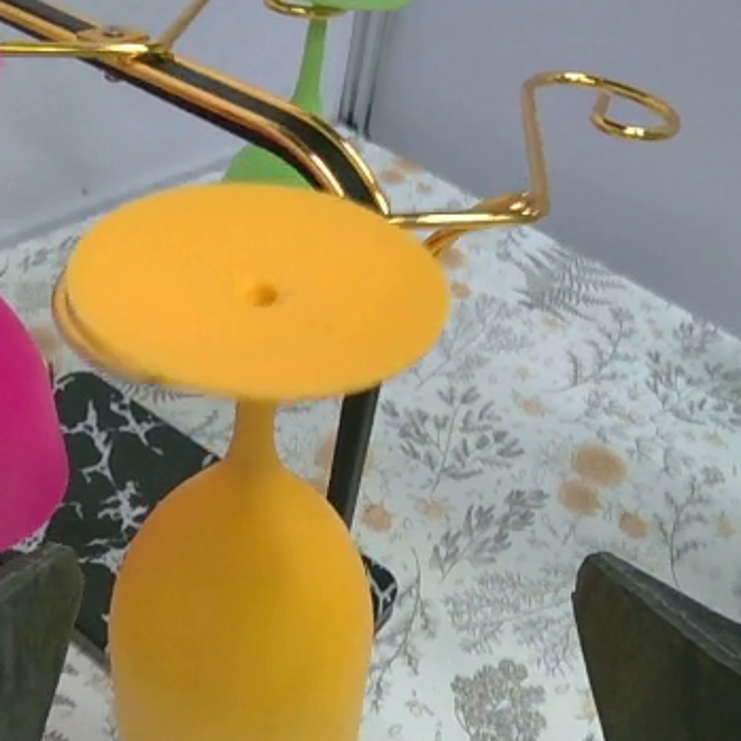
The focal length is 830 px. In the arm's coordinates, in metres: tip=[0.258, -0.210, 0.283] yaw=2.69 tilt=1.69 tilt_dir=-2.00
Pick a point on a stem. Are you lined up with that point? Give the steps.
Stem: at (315, 47)
Going straight down, the gripper lands: below the picture
Gap right in the picture ≈ -0.006 m
Gap up in the picture ≈ 0.292 m
Picture right, in the arm's axes = (cos(yaw), sin(yaw)) = (cos(2.69), sin(2.69)) = (-0.900, 0.436)
Picture up, in the arm's axes = (-sin(yaw), cos(yaw)) = (-0.436, -0.900)
Move = gap right × picture right + gap up × picture up = -0.006 × (-0.900, 0.436) + 0.292 × (-0.436, -0.900) = (-0.122, -0.265) m
New position = tip + move = (0.258, -0.210) + (-0.122, -0.265) = (0.136, -0.475) m
Distance to move = √((-0.122)² + (-0.265)²) = 0.292 m
Lined up (within 0.02 m)? 0.292 ≥ 0.02, so no
